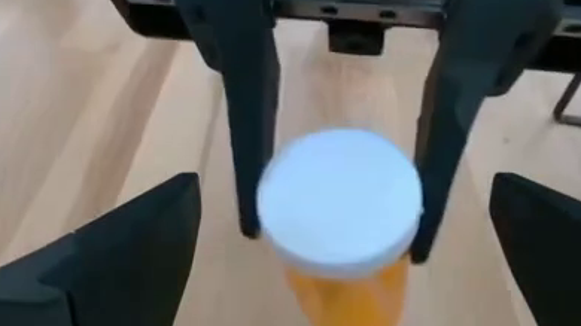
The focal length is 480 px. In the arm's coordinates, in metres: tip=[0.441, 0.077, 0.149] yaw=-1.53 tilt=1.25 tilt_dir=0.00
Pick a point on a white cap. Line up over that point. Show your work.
White cap: pixel (341, 186)
Spot straight below the gripper: (330, 244)
Offset right in the picture ≈ 0.004 m
Offset up in the picture ≈ 0.018 m
Picture right, in the arm's axes = (cos(yaw), sin(yaw)) = (cos(-1.53), sin(-1.53)) = (0.041, -0.999)
Picture up, in the arm's axes = (-sin(yaw), cos(yaw)) = (0.999, 0.041)
Move = offset right × picture right + offset up × picture up = 0.004 × (0.041, -0.999) + 0.018 × (0.999, 0.041) = (0.018, -0.003) m
New position = tip + move = (0.441, 0.077) + (0.018, -0.003) = (0.459, 0.074) m
Length of the move = √(0.018² + (-0.003)²) = 0.018 m
Already lined up (within 0.02 m)? 0.018 < 0.02, so yes
